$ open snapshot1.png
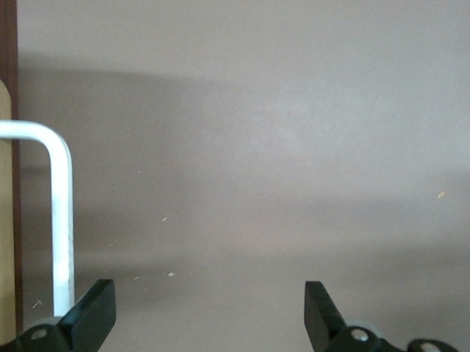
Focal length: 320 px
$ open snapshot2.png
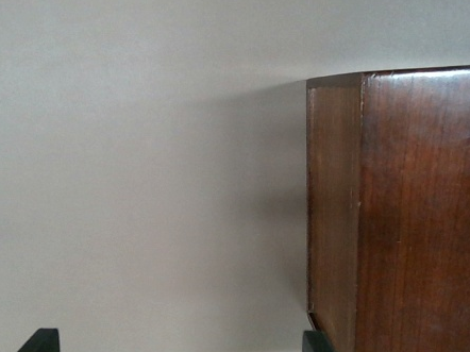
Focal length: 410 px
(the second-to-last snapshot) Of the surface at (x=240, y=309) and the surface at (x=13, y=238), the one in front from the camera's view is the surface at (x=13, y=238).
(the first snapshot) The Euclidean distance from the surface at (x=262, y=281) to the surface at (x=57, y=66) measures 11.2 inches.
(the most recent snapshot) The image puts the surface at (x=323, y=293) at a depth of 20.4 inches.
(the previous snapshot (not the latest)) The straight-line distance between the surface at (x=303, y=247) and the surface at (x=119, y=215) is 7.4 inches.
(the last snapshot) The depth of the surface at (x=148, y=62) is 21.4 inches.
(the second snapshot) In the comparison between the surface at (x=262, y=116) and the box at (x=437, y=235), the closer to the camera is the box at (x=437, y=235).
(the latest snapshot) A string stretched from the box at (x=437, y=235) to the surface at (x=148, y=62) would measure 15.5 inches.
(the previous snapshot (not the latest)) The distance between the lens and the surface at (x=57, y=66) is 11.2 inches.
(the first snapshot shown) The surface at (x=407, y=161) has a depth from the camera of 14.2 inches.
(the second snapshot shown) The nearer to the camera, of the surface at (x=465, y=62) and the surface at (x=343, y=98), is the surface at (x=343, y=98).
